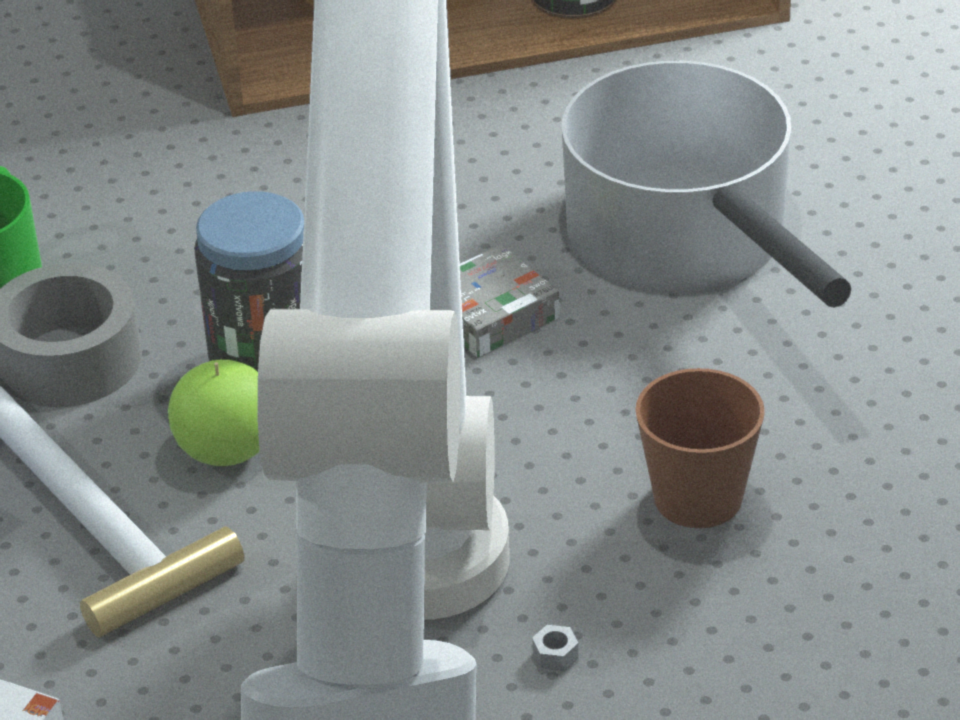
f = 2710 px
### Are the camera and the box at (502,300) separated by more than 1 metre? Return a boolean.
true

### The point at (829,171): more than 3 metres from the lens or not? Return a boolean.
false

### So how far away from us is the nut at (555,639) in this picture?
The depth is 1.73 metres.

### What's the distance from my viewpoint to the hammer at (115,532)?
It's about 1.80 metres away.

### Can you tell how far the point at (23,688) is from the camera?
Roughly 1.69 metres.

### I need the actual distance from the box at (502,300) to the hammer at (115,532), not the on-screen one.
That's roughly 0.35 metres.

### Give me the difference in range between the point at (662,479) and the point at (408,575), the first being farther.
0.43 metres behind.

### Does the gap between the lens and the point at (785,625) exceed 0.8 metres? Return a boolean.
true

